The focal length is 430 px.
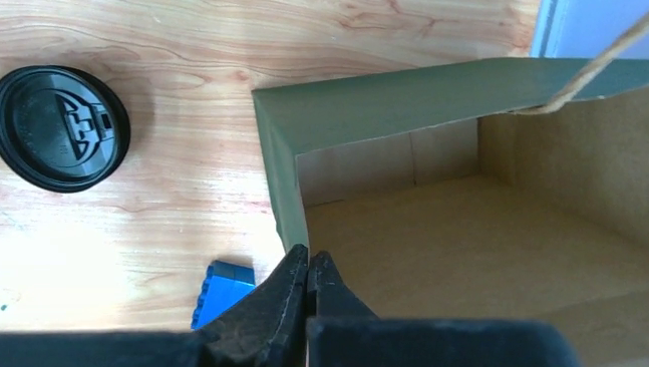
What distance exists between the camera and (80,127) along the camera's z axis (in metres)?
0.318

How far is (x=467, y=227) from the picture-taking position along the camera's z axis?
30.7 centimetres

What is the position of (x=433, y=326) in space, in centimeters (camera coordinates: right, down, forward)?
(0.9, 1.2, 3.4)

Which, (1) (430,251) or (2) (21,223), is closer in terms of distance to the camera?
(1) (430,251)

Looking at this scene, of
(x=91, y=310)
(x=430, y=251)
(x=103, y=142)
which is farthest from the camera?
(x=91, y=310)

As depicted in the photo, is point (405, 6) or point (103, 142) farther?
point (405, 6)

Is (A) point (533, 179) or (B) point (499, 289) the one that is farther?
(A) point (533, 179)

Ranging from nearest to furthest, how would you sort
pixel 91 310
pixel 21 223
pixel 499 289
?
pixel 499 289 → pixel 21 223 → pixel 91 310

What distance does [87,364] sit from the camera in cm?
3.2

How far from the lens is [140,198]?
0.372 metres

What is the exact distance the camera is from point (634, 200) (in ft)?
0.790

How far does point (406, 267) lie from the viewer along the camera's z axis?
268mm

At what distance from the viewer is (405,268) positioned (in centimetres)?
26.8

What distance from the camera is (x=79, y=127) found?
12.52 inches

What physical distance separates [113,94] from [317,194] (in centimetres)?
18.3

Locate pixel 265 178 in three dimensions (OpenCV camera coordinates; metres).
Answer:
(-0.053, -0.004, 0.389)

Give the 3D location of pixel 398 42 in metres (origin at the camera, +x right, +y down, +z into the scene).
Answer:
(0.065, -0.123, 0.380)

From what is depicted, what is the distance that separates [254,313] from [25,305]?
39.2cm

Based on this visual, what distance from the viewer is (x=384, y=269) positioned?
0.885ft

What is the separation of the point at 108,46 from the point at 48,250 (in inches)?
7.12

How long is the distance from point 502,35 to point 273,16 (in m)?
0.208

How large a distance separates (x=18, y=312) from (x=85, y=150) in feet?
0.570

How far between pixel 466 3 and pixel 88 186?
0.349m
